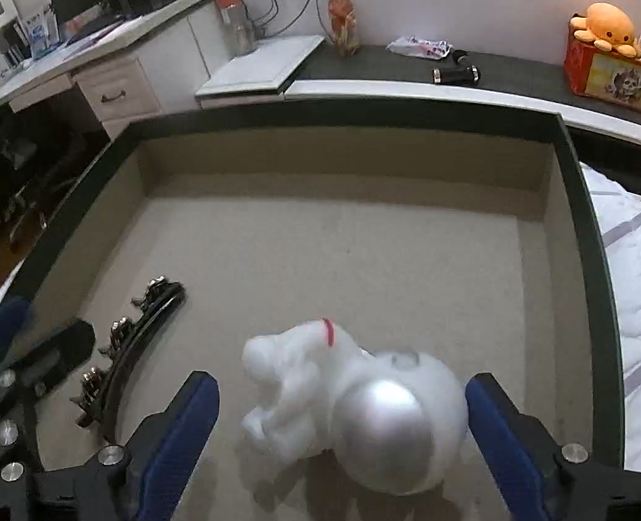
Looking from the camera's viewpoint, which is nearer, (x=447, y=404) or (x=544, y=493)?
(x=544, y=493)

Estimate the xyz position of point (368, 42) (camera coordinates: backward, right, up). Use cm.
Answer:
(-112.7, 15.4, 73.9)

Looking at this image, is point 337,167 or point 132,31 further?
point 132,31

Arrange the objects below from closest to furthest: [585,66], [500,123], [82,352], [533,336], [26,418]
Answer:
1. [26,418]
2. [82,352]
3. [533,336]
4. [500,123]
5. [585,66]

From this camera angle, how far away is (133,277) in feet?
0.720

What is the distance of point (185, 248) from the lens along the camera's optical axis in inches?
8.84

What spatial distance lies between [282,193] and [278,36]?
1.244 m

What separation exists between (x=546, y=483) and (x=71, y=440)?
21.4 centimetres

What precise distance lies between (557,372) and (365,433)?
0.307 ft

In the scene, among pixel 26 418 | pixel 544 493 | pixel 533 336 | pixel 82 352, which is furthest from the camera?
pixel 533 336

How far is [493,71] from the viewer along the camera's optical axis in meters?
0.902

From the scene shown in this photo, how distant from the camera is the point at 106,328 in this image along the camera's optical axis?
199mm

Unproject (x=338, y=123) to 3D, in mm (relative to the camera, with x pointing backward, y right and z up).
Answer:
(-205, 10, 77)

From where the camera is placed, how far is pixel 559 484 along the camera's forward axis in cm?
5.7

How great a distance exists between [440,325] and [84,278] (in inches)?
8.56

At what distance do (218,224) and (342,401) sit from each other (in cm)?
15.8

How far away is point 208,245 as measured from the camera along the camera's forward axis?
0.222m

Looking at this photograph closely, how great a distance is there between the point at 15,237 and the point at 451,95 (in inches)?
85.57

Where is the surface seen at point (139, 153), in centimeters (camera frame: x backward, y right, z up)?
(-25.2, -13.4, 8.0)

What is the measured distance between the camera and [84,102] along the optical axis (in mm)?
1767

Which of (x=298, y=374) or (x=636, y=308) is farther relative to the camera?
(x=636, y=308)

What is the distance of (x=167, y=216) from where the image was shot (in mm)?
248

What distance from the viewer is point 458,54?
0.942m
